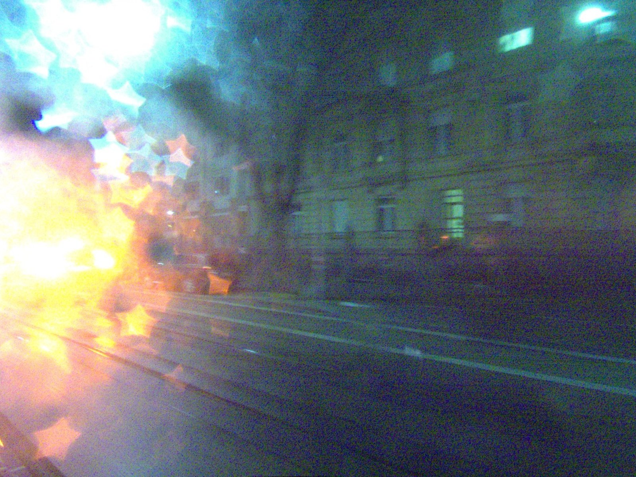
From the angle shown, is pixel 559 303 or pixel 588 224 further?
pixel 588 224

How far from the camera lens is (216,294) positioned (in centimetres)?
1342

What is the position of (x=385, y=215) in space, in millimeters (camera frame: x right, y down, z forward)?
(3765, -1287, 22624)

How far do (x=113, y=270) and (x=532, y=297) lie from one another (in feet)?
37.1

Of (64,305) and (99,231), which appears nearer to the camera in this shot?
(64,305)

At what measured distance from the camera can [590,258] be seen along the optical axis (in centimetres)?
1393

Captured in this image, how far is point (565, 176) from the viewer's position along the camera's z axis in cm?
1604

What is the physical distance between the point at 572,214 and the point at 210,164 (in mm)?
23846

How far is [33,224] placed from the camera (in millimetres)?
42847

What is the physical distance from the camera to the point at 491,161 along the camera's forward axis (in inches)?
696

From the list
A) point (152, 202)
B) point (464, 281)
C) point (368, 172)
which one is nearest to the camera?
point (464, 281)

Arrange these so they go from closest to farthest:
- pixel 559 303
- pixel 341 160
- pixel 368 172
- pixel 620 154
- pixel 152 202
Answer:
pixel 559 303 → pixel 620 154 → pixel 368 172 → pixel 341 160 → pixel 152 202

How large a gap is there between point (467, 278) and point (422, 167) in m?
8.47

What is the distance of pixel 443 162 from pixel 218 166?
1775 centimetres

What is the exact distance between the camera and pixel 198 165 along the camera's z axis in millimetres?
31800

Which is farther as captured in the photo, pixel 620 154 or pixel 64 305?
pixel 620 154

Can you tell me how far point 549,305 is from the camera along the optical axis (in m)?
9.59

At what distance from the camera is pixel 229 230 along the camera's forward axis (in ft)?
95.4

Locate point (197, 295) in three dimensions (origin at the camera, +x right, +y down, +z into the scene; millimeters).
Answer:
(-4152, 1889, 13444)

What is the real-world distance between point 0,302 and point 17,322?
430cm

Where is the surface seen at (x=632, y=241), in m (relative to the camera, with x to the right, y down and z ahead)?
(11.24, 0.10, 14.80)

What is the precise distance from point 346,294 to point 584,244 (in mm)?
8256

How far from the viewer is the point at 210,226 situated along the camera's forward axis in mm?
30457
